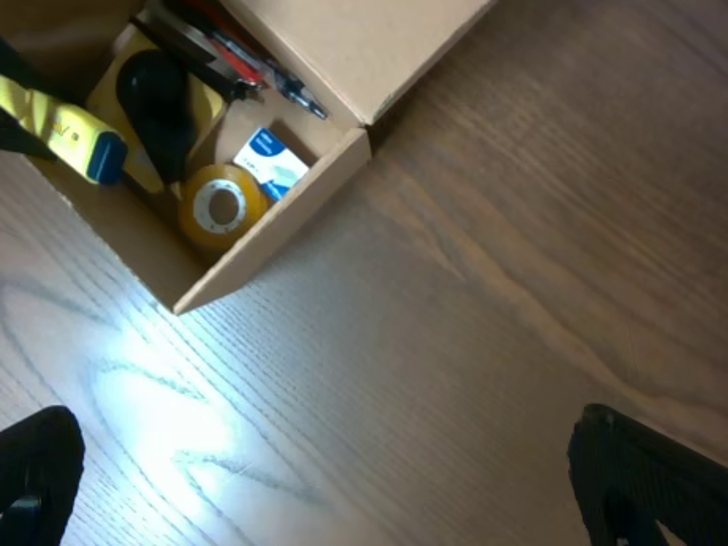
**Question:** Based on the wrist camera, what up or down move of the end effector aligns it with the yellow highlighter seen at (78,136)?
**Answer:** Up by 2.6 cm

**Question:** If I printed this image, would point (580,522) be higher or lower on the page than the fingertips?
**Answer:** Lower

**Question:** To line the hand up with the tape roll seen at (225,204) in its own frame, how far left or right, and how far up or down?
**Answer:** Left by 6.2 cm, then down by 3.6 cm

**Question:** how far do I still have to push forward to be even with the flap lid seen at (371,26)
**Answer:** 18.5 cm

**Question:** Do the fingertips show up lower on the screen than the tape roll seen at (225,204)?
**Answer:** Yes

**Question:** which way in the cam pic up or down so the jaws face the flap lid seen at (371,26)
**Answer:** Up

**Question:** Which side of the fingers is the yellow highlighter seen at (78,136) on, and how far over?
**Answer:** Left by 10.9 cm

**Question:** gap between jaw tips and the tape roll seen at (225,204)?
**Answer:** 25.9 cm

